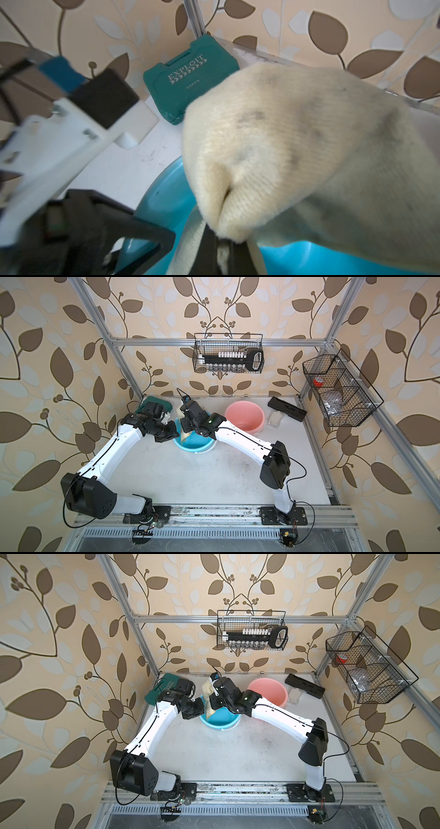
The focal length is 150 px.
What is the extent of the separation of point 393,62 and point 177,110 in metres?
0.501

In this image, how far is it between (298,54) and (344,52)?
105mm

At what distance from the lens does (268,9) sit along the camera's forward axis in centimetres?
39.5

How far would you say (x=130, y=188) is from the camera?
1.238ft

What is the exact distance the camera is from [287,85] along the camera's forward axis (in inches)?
2.82

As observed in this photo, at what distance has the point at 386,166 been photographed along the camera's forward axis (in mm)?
73

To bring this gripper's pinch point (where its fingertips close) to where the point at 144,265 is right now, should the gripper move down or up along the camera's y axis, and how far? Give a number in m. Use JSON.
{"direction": "down", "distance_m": 0.049}

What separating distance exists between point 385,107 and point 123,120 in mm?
148

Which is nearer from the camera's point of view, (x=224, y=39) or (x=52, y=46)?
(x=52, y=46)

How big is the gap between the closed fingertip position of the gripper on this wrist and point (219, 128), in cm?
5.9

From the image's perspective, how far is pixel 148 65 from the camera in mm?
495

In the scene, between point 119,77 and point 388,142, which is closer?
point 388,142

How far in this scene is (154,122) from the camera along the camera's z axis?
0.391 ft

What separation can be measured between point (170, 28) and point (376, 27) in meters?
0.534

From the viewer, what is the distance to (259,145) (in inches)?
2.57

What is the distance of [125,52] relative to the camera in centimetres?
43.0

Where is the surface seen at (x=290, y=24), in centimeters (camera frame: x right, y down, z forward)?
(17.5, -26.1, 38.9)

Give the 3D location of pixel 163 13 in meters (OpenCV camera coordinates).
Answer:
(-0.177, -0.347, 0.469)

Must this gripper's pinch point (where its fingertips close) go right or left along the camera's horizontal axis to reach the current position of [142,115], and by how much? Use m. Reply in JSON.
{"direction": "left", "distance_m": 0.058}

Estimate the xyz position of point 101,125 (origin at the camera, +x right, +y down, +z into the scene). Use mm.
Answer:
(-74, -6, 95)

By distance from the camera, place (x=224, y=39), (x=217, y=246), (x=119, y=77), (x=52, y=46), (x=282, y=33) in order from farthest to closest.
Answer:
1. (x=224, y=39)
2. (x=282, y=33)
3. (x=52, y=46)
4. (x=119, y=77)
5. (x=217, y=246)

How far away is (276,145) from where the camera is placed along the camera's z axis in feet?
0.207

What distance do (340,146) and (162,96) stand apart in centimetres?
42.0

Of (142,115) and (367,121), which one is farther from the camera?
(142,115)

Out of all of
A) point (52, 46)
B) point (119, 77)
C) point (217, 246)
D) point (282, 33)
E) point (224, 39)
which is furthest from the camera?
point (224, 39)

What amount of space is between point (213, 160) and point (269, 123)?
0.096ft

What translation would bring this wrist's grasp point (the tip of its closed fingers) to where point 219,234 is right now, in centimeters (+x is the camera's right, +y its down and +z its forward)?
(-0.2, -1.0, -2.7)
